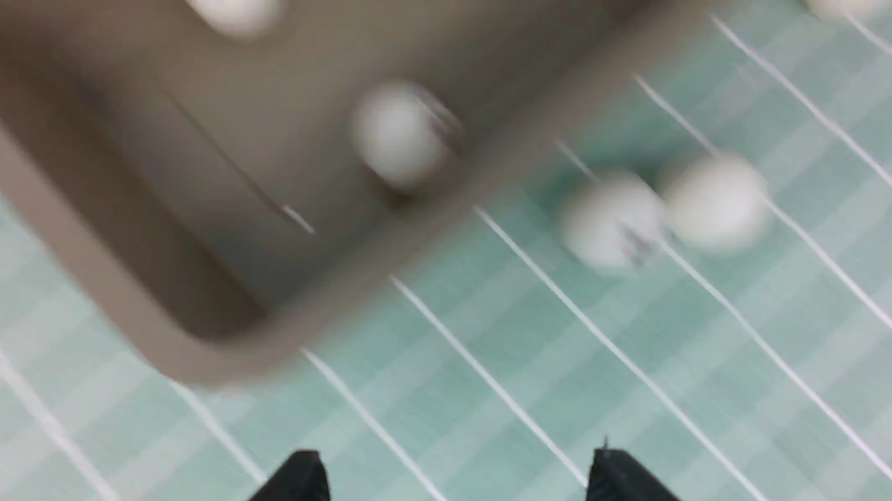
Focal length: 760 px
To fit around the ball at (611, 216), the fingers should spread 4.0 centimetres.
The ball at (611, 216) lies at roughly 30.3 centimetres from the camera.
